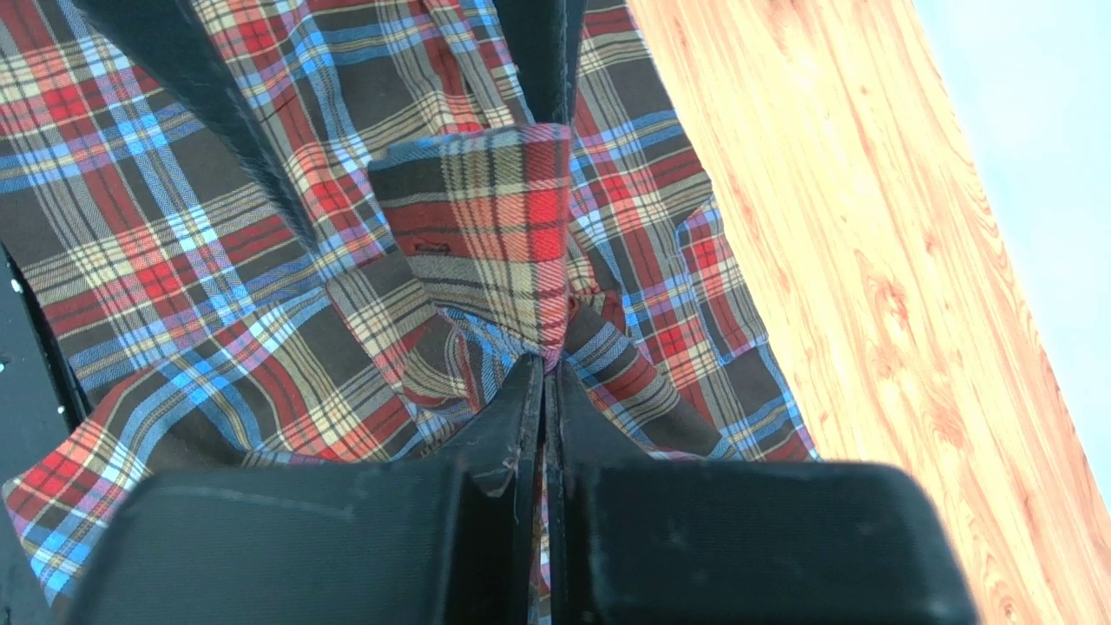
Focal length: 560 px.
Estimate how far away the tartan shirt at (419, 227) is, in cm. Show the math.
Physical size ≈ 42.5 cm
Opposite edges: (41, 304), (703, 170)
Size in the image = √((703 − 41)² + (304 − 170)²) = 675 px
Depth = focal length × physical size ÷ size in the image = 560 × 42.5 ÷ 675 = 35.3 cm
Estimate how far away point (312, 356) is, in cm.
31.7
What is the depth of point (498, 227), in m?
0.135
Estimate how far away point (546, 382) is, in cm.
12.6
